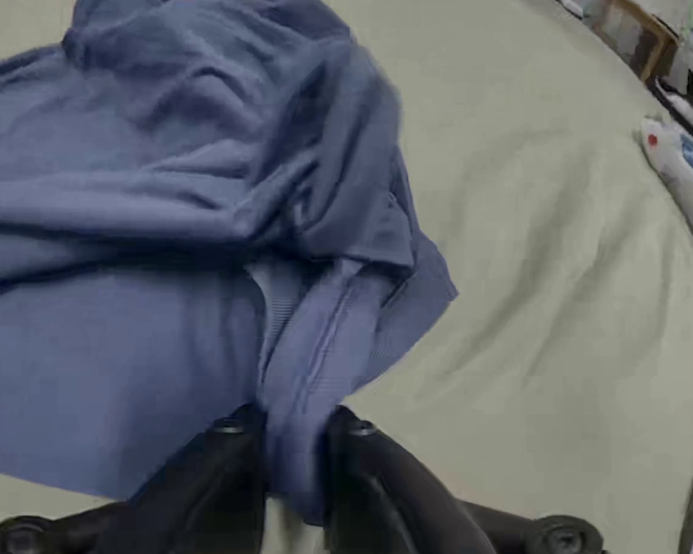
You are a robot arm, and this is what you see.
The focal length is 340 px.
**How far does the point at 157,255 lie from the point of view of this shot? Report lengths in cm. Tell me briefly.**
In this image, the depth of the point at 157,255 is roughly 17.3 centimeters.

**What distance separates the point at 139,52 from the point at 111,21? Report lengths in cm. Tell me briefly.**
The Euclidean distance from the point at 139,52 to the point at 111,21 measures 6.8 centimeters.

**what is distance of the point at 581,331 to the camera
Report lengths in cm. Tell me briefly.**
The point at 581,331 appears at a camera distance of 15.0 centimeters.

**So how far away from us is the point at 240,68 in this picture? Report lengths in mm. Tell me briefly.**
Measured from the camera, the point at 240,68 is 214 millimeters away.

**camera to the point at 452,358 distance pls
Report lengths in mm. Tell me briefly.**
The camera is separated from the point at 452,358 by 132 millimeters.

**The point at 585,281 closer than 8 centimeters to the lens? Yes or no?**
no

